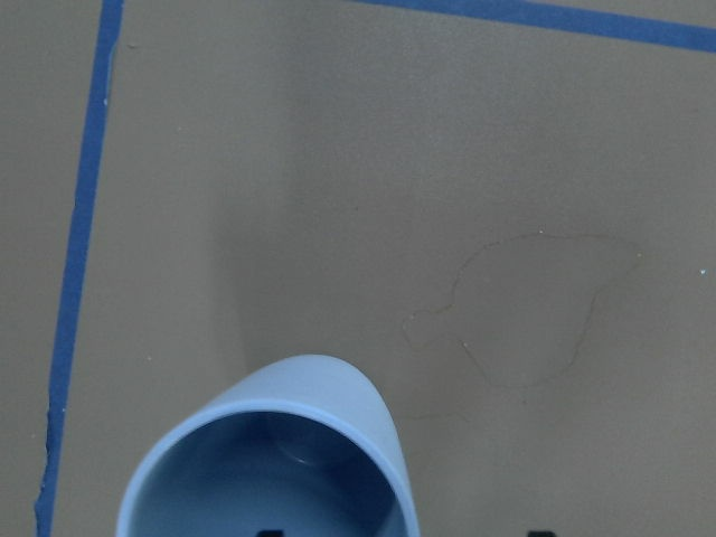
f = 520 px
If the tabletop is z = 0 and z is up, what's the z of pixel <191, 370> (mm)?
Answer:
Its height is 0 millimetres.
